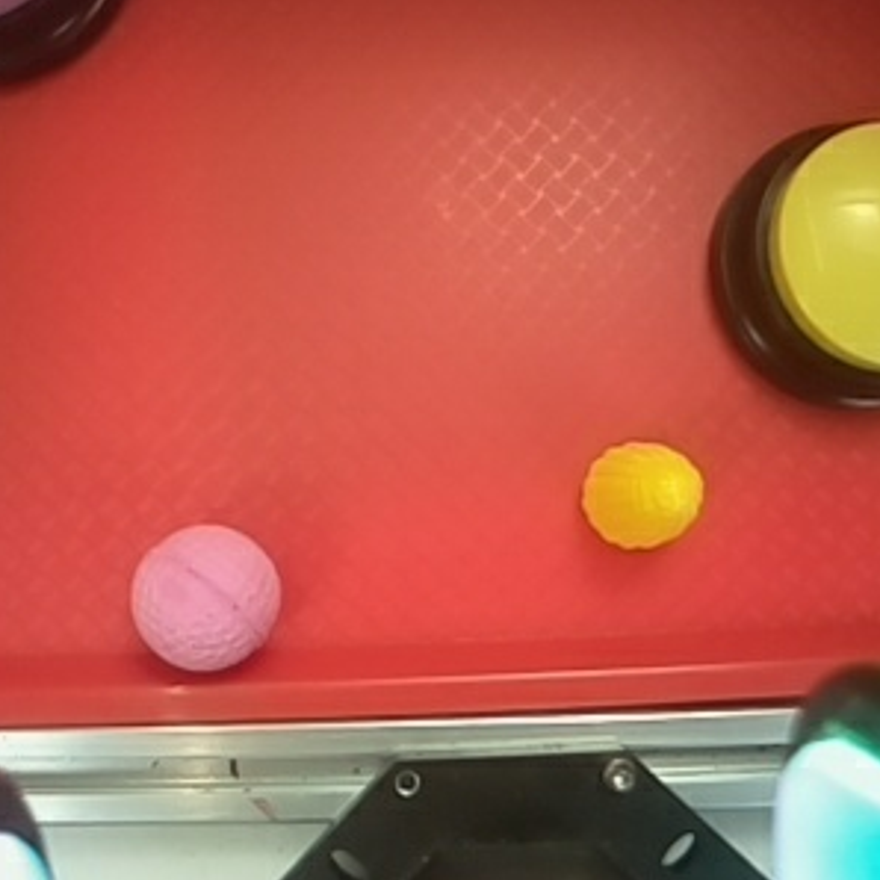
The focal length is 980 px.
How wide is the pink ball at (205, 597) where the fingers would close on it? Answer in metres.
0.040 m
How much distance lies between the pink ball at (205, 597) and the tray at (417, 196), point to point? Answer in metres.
0.138 m
